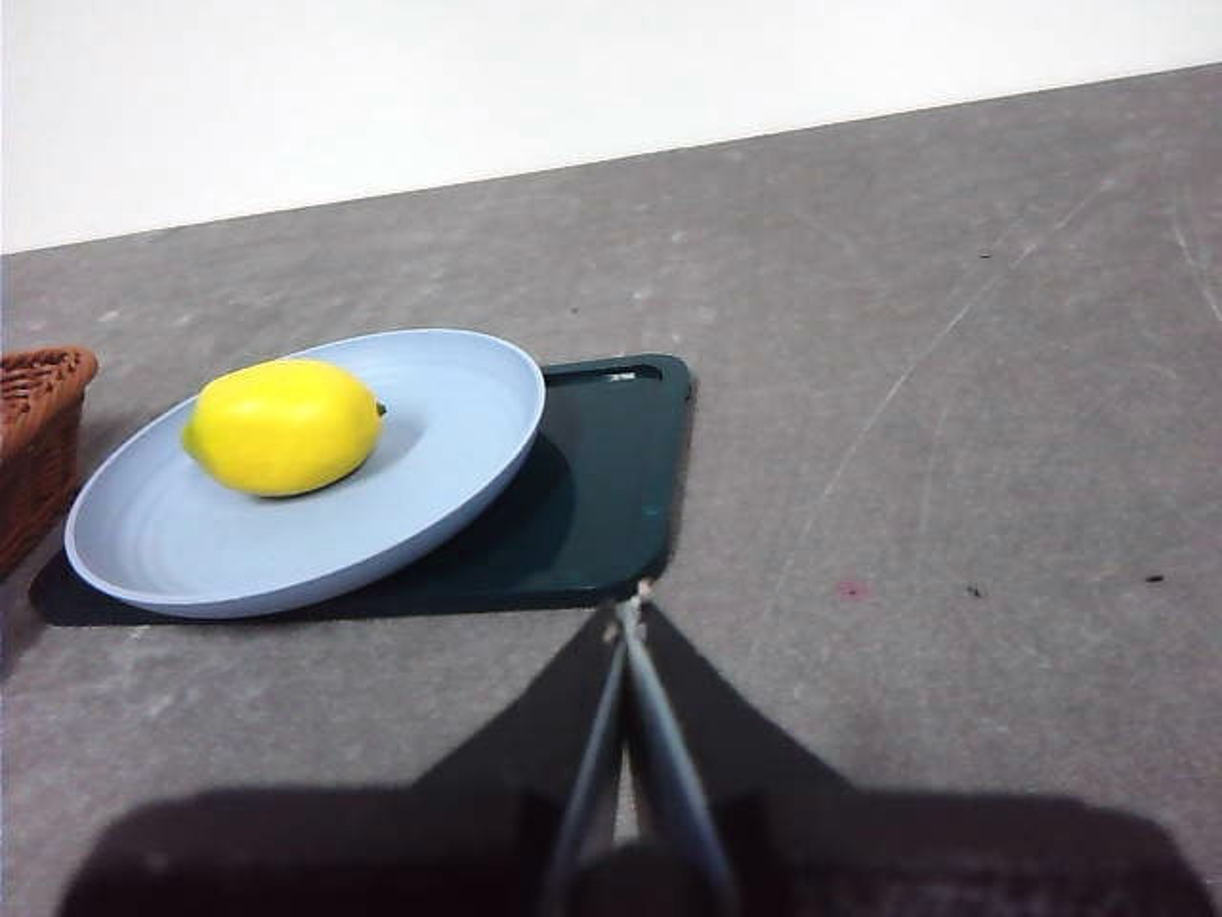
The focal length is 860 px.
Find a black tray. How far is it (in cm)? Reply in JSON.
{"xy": [569, 535], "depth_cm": 32.8}
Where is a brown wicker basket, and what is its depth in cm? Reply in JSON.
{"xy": [44, 383], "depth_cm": 39.0}
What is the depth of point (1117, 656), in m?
0.247
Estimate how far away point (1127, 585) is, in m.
0.267
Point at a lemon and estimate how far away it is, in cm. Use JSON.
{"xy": [277, 428], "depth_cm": 34.4}
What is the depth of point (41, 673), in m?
0.326
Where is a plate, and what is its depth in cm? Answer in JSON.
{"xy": [159, 535], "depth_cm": 36.2}
